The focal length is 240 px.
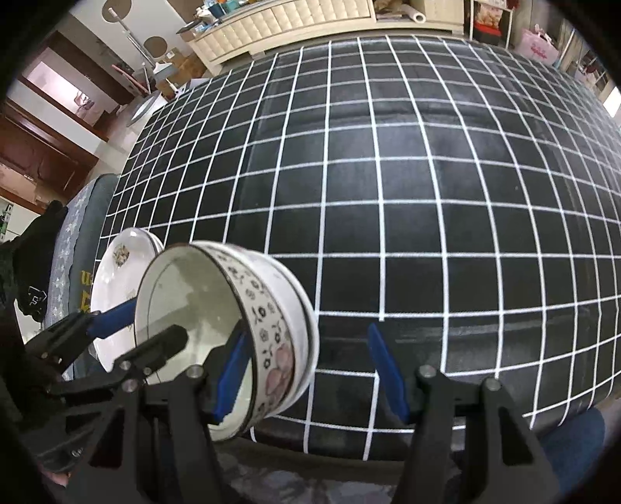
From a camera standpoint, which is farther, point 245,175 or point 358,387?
point 245,175

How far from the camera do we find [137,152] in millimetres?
369

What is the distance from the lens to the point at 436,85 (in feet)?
0.669

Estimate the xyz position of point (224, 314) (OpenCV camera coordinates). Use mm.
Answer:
(-58, 34, 149)

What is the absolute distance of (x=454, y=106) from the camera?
191 millimetres

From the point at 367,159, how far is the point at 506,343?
20.4cm

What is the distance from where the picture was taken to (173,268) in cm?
12.8

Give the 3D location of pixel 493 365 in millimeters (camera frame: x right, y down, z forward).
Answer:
(143, 81, 133)

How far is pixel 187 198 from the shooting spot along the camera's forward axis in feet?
0.873

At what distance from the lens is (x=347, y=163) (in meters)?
0.210

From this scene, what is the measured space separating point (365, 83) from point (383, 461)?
40.3cm

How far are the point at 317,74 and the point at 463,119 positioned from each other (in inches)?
8.17

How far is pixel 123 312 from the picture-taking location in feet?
0.472

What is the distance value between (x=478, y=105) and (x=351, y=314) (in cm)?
28.4

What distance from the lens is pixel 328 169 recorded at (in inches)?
8.44

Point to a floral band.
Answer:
(271, 321)

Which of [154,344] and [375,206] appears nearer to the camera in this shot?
[154,344]

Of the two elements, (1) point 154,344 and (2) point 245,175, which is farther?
(2) point 245,175
